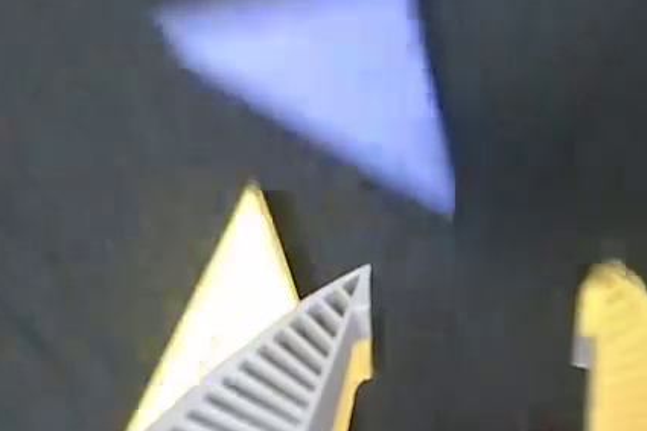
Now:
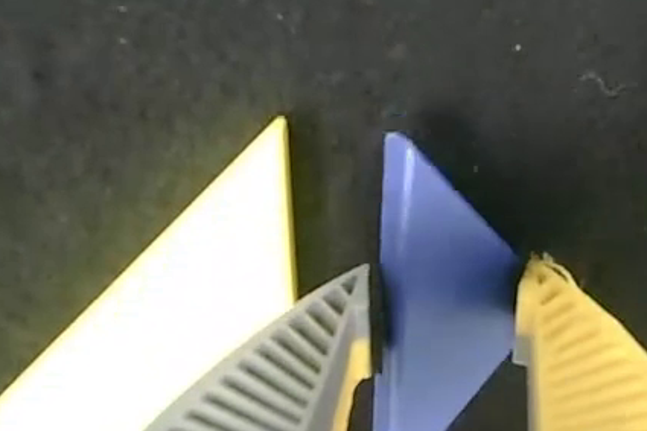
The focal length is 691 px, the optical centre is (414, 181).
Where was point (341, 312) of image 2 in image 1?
on the gripper
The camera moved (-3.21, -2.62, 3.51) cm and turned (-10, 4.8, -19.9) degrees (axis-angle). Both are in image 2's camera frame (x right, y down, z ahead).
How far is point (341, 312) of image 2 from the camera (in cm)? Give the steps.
In image 1: it moves with the camera, so can't triangulate
Estimated depth ≈ 11.2 cm
